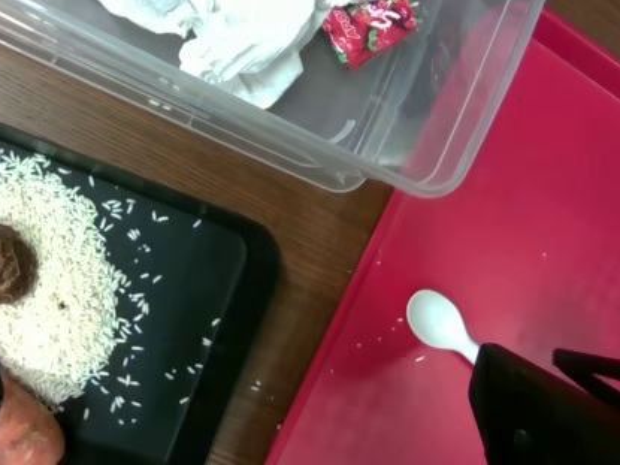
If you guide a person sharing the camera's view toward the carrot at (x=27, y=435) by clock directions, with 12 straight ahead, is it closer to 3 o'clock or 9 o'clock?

9 o'clock.

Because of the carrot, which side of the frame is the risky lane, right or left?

Left.

